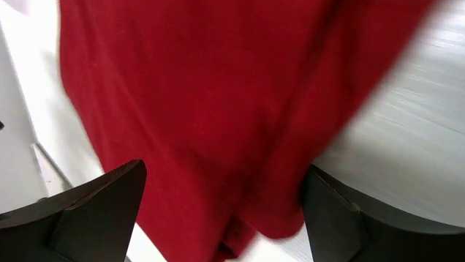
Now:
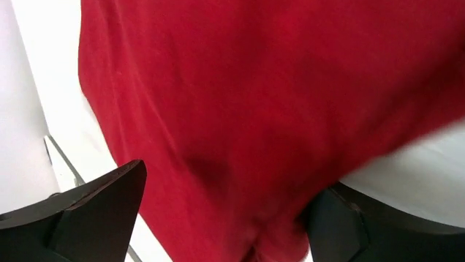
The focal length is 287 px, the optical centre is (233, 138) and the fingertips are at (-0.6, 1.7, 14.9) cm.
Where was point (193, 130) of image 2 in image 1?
[162, 107]
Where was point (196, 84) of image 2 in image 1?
[157, 58]
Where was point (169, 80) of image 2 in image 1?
[134, 57]
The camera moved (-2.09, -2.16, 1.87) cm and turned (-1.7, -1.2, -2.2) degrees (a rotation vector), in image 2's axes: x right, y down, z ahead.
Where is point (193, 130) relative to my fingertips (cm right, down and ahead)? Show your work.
In image 1: (162, 107)
Lens distortion: small
With the camera's turn undone = (162, 107) rotated by (1.7, 1.2, 2.2) degrees = (169, 96)
Disparity in y = 96 - 130 = -34 px
Pixels from centre = 96 - 138 = -42 px
Depth = (focal length · move down - pixels from centre · move ahead) / disparity = (287 · (-2.16) - (-42) · 1.87) / (-34) = (-619.92 - (-78.54)) / (-34) = -541.38 / (-34) = 15.9 cm
Right of the camera = (x - centre x) · depth / focal length = (193 - 233) · 15.9 / 287 = -2.2 cm
Down from the camera = (y - centre y) · depth / focal length = (130 - 138) · 15.9 / 287 = -0.4 cm
From the fingertips = (right, down, depth) - fingertips = (-2.2, -0.4, 15.9) - (-0.6, 1.7, 14.9) = (-1.6, -2.1, 1.0) cm
Between the fingers? no
